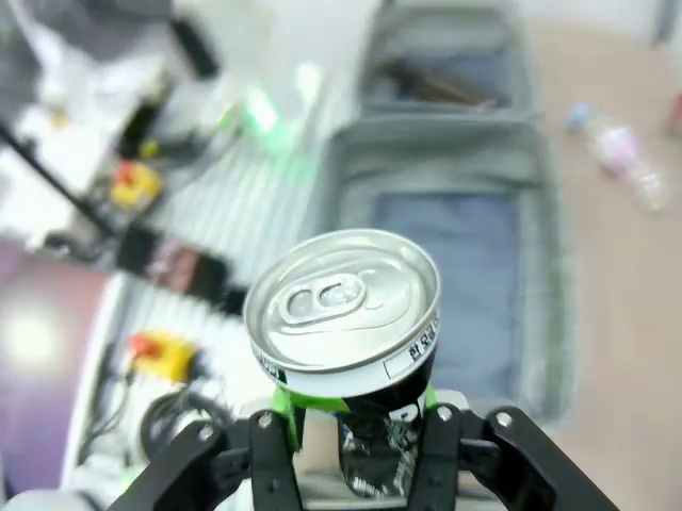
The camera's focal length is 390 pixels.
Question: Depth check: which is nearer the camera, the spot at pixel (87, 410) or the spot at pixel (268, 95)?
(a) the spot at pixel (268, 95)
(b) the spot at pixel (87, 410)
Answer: (b)

